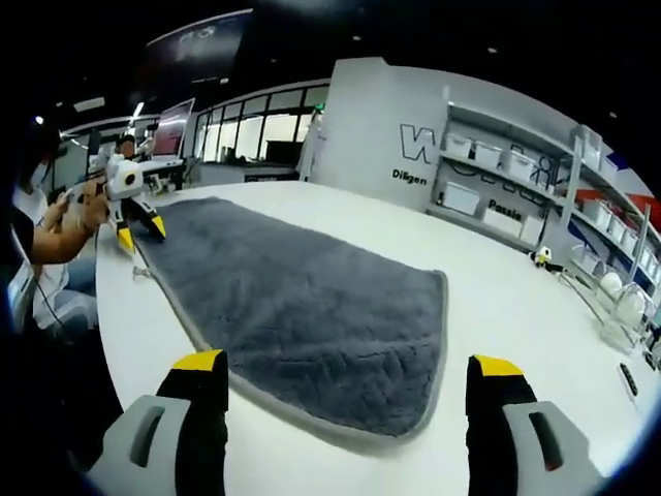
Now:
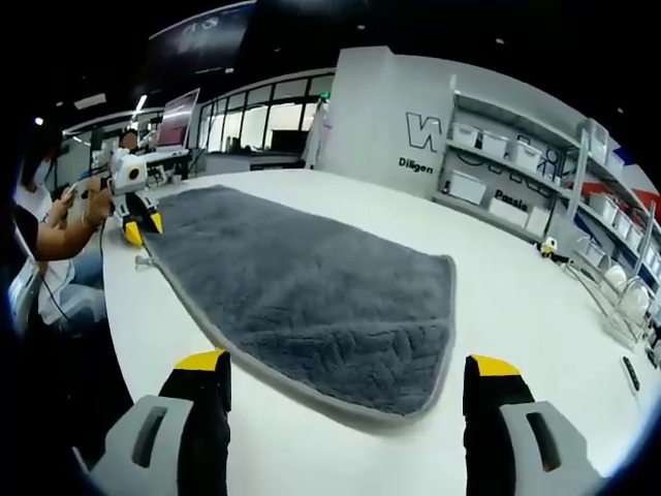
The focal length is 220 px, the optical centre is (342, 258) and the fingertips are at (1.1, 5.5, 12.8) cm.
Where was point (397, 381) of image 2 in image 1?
[388, 402]
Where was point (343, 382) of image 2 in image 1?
[334, 404]
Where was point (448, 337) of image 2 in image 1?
[440, 355]
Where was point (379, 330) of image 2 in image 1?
[370, 351]
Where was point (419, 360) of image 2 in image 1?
[411, 380]
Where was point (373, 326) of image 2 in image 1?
[364, 346]
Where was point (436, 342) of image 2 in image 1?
[428, 361]
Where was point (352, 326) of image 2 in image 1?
[343, 346]
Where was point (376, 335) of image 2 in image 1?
[366, 356]
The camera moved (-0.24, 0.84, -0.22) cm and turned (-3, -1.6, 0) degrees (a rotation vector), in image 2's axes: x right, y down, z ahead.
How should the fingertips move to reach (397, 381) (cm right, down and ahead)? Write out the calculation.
Match in image 1: (388, 402)
Lens distortion: too large to triangulate
Estimated depth ≈ 14.5 cm
Right of the camera ≈ 4.1 cm
Down from the camera ≈ 9.5 cm
From the fingertips = (right, down, depth) - fingertips = (4.1, 9.5, 14.5) - (1.1, 5.5, 12.8) = (3.0, 4.0, 1.7) cm
Would closing now pinch that exact spot? no
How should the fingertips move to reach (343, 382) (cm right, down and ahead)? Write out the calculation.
Match in image 1: (334, 404)
Lens distortion: too large to triangulate
Estimated depth ≈ 13.9 cm
Right of the camera ≈ 0.0 cm
Down from the camera ≈ 8.9 cm
From the fingertips = (right, down, depth) - fingertips = (0.0, 8.9, 13.9) - (1.1, 5.5, 12.8) = (-1.1, 3.4, 1.1) cm
Would closing now pinch that exact spot? no
